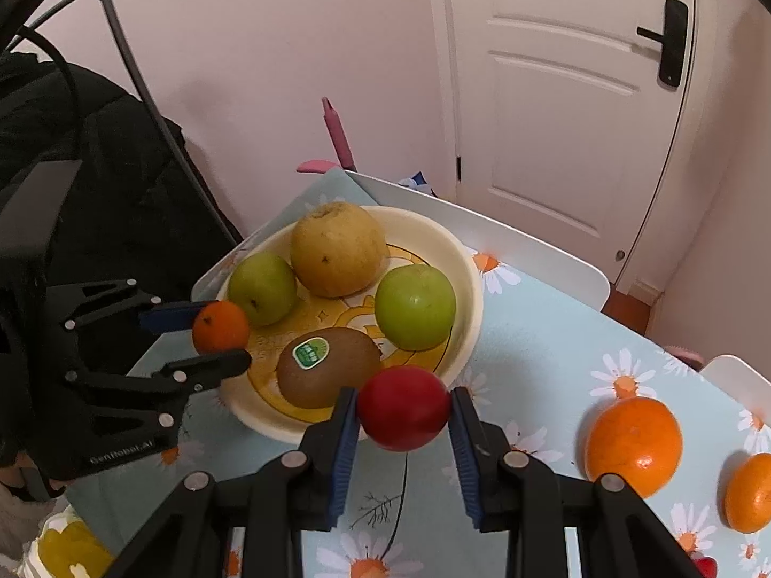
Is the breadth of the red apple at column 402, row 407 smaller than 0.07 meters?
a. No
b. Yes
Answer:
b
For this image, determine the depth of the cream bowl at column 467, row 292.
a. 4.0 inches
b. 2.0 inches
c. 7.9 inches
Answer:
c
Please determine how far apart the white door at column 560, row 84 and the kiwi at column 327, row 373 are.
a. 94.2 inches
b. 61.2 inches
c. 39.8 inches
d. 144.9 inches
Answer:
c
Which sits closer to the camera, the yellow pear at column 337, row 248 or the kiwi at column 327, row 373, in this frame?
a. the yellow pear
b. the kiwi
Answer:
b
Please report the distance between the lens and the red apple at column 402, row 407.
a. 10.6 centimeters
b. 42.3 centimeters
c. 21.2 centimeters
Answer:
a
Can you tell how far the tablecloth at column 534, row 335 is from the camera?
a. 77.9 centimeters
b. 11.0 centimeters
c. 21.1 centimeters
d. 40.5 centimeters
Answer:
c
